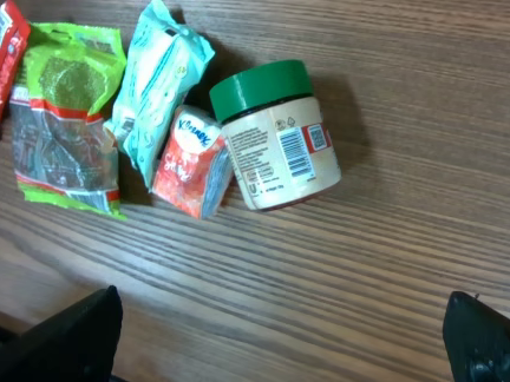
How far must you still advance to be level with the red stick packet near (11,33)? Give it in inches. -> 9.9 inches
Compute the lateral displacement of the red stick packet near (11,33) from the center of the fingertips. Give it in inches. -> 8.7 inches to the left
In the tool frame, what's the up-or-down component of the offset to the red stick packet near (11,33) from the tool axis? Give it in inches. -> 1.7 inches up
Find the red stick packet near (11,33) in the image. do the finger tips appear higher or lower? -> lower
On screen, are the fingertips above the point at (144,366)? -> yes
